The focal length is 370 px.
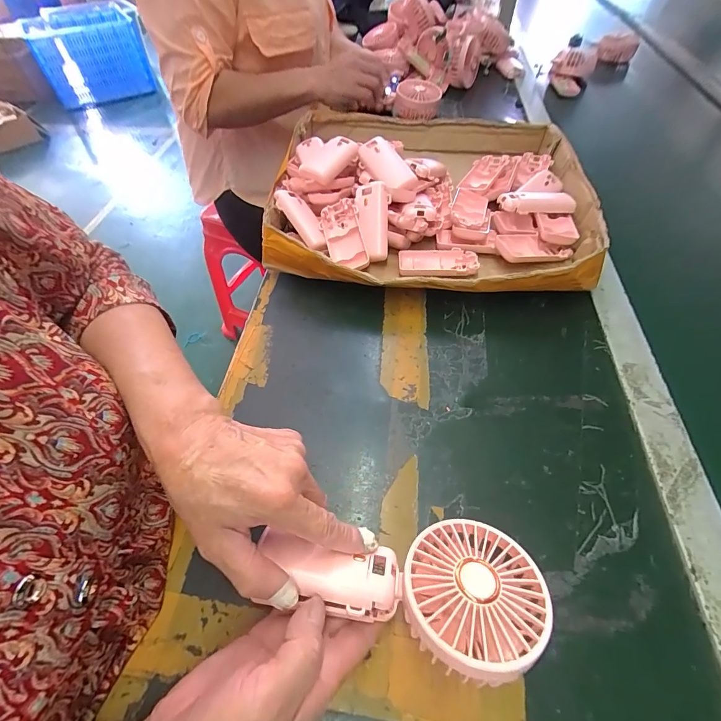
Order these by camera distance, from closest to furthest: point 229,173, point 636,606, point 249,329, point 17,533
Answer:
point 17,533
point 636,606
point 249,329
point 229,173

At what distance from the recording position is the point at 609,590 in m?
0.271

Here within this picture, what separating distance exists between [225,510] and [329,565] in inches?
3.07

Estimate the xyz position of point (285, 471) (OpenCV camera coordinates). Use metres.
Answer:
(-0.044, 0.065, 0.219)

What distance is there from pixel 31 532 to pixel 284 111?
76.1 cm

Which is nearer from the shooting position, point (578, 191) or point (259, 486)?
point (259, 486)

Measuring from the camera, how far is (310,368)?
39.4 cm

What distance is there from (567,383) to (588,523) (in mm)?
133

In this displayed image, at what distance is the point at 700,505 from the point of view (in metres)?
0.299

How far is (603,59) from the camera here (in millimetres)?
985

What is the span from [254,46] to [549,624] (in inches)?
34.22

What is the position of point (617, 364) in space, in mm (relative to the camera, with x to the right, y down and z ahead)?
(264, 4, 384)

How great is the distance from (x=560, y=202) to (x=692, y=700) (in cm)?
49.7

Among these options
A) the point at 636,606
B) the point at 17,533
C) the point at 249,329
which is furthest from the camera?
the point at 249,329

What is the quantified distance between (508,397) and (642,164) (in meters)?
1.392

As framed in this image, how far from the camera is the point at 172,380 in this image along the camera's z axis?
25.3 cm

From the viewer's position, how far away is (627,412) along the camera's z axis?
0.353 metres

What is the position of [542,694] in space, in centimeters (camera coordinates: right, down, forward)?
(11.5, 21.2, 23.7)

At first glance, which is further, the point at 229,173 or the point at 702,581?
the point at 229,173

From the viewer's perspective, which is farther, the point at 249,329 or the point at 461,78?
the point at 461,78

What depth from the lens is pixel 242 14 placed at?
0.600 m

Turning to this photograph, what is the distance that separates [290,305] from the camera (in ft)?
1.469

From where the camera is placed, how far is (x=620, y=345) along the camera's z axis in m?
0.400
